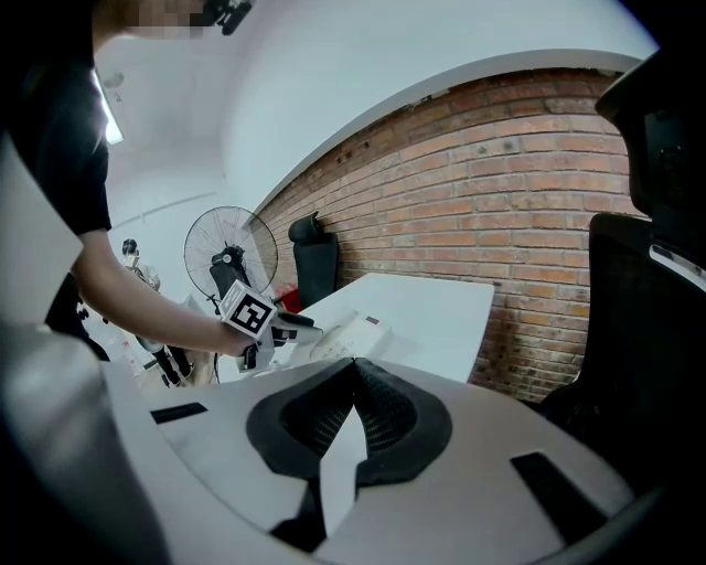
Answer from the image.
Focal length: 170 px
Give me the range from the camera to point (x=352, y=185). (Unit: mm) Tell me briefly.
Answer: In camera coordinates, point (x=352, y=185) has a depth of 794 mm.
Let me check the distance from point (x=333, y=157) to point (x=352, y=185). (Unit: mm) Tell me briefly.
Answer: As the crow flies, point (x=333, y=157) to point (x=352, y=185) is 211 mm.
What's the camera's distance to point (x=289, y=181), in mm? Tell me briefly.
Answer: The camera depth at point (x=289, y=181) is 1046 mm.
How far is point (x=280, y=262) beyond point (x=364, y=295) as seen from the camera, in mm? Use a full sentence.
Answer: The depth offset of point (x=280, y=262) relative to point (x=364, y=295) is 1221 mm.
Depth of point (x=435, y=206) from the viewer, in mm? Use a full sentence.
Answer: Relative to the camera, point (x=435, y=206) sits at a depth of 570 mm.
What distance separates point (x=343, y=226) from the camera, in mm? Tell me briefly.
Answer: Along the camera's viewing axis, point (x=343, y=226) is 953 mm out.
